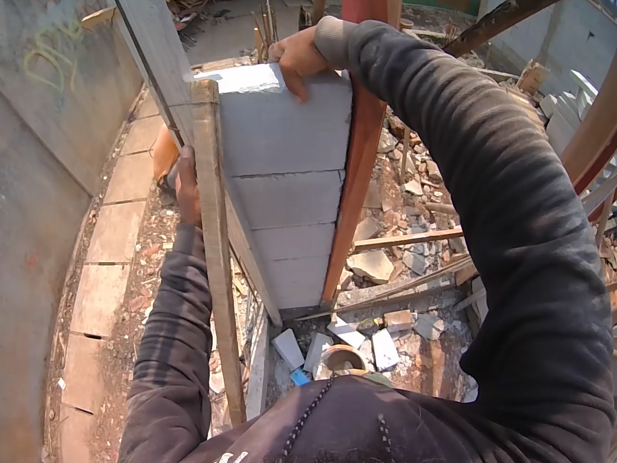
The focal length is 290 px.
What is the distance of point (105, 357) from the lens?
152.5 centimetres

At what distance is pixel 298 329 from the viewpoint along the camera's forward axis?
4.981 feet

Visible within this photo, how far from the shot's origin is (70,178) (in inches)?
76.35

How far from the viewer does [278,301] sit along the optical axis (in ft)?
4.156

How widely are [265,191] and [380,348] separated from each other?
3.900ft

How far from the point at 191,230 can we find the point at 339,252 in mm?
526

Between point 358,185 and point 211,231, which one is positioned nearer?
point 211,231

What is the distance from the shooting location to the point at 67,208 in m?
1.855

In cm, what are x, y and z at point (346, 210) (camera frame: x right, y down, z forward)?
(8.6, -4.6, 65.2)

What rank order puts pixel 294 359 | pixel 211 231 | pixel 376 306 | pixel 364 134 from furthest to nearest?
1. pixel 376 306
2. pixel 294 359
3. pixel 364 134
4. pixel 211 231

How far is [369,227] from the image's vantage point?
5.710 feet

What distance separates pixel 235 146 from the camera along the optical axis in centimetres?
47.5

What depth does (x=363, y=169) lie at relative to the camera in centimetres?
53.6

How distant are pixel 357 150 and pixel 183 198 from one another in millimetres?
295

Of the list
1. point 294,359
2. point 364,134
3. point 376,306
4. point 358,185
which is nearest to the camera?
point 364,134

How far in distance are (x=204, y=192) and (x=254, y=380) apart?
1156 mm

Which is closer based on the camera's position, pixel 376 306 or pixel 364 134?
pixel 364 134

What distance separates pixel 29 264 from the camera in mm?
1310

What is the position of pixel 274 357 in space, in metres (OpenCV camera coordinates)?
(-0.162, 0.671, 1.452)

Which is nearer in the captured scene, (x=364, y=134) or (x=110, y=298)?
(x=364, y=134)

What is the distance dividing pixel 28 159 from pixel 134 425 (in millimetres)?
2477

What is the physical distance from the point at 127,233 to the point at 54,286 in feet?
2.602

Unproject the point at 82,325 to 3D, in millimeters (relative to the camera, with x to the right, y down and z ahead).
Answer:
(-1643, 693, 1590)
